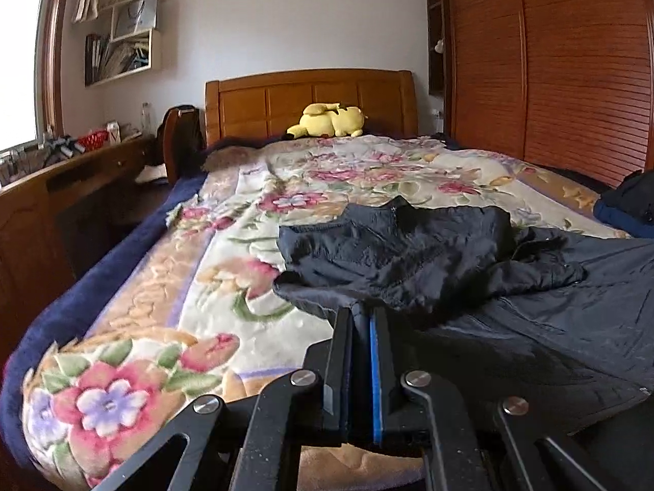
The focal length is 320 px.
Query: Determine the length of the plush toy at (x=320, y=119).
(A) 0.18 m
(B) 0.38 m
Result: (B) 0.38 m
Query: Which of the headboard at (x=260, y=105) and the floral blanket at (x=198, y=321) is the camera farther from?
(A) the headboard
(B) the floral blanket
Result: (A) the headboard
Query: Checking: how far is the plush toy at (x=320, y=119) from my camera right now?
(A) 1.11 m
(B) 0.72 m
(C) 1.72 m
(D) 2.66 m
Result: (C) 1.72 m
